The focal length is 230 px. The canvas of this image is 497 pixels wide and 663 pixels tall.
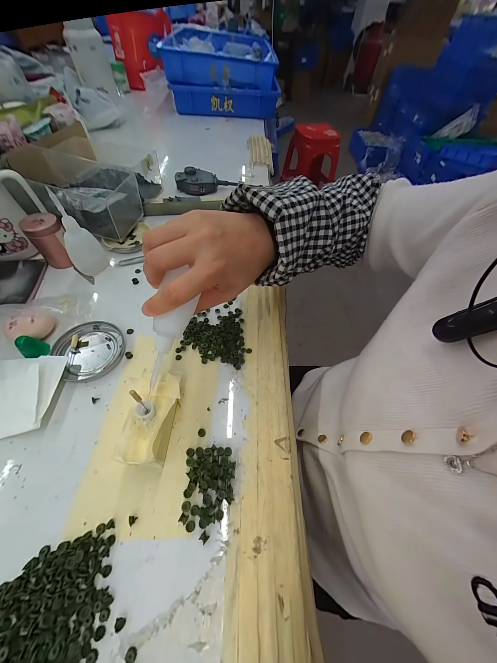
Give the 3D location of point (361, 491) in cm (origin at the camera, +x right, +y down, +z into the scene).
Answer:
(9.2, 13.1, 18.8)

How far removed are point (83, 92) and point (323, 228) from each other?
32.70 inches

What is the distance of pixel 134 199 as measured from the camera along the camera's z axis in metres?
0.407

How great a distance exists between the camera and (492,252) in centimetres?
17.5

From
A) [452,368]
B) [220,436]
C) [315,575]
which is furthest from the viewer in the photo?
[315,575]

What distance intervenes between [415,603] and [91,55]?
1203 millimetres

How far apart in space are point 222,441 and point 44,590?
0.523 ft

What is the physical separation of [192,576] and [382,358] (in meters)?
0.244

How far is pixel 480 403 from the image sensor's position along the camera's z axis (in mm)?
149

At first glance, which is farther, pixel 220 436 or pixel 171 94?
pixel 171 94

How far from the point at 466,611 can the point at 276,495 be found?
12.9 cm

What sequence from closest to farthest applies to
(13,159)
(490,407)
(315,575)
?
(490,407), (315,575), (13,159)

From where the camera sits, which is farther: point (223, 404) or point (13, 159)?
point (13, 159)

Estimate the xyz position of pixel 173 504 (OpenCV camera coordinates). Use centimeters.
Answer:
(-6.7, 15.3, 20.3)

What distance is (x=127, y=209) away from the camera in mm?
397

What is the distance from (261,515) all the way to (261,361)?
0.152 metres

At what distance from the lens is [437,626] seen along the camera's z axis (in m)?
0.124

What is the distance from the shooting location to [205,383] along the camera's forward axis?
10.51 inches

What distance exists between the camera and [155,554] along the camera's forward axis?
186 mm

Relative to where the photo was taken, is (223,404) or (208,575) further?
(223,404)

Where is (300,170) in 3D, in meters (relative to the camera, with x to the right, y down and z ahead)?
(0.471, -1.450, 2.069)

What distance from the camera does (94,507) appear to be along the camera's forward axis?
7.90 inches

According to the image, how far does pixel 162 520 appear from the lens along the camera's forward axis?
198mm
